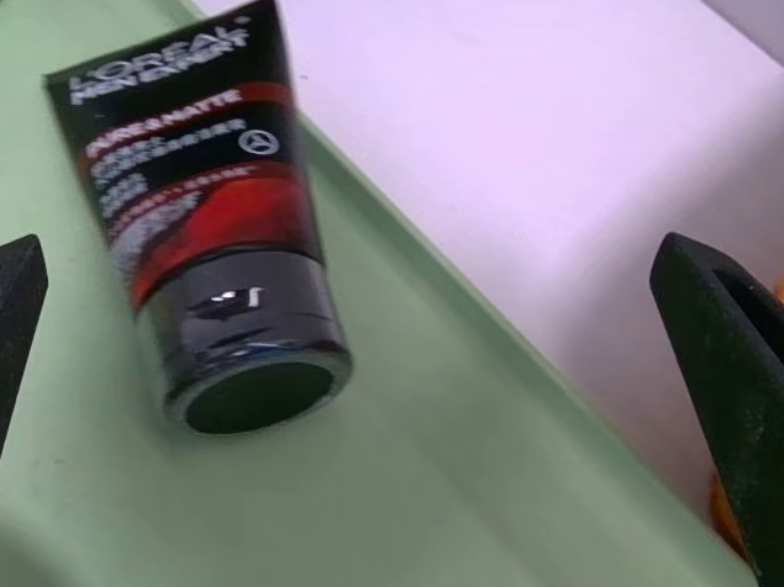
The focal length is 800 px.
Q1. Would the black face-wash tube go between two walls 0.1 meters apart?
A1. yes

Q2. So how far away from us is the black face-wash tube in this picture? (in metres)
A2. 0.220

